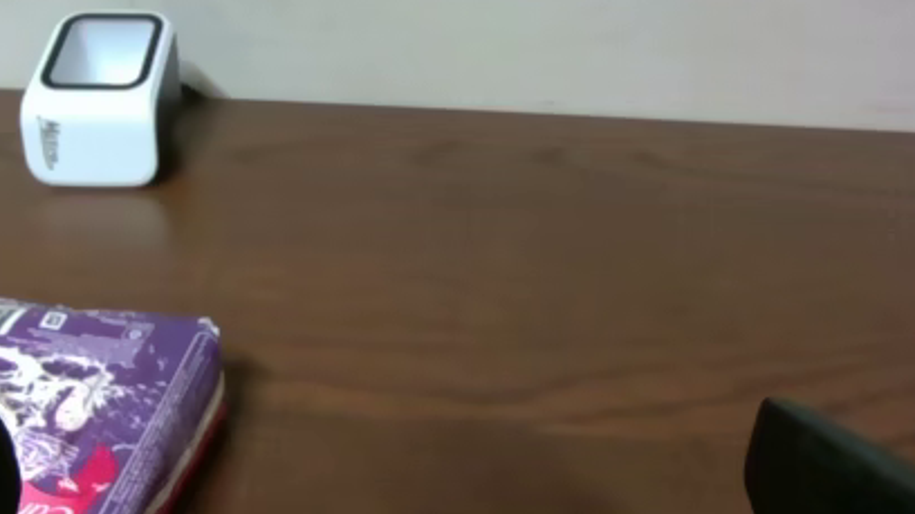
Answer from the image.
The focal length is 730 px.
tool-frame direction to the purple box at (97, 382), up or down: Down.
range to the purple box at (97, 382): 25.3 centimetres.
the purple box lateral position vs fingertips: Left 9.5 centimetres.
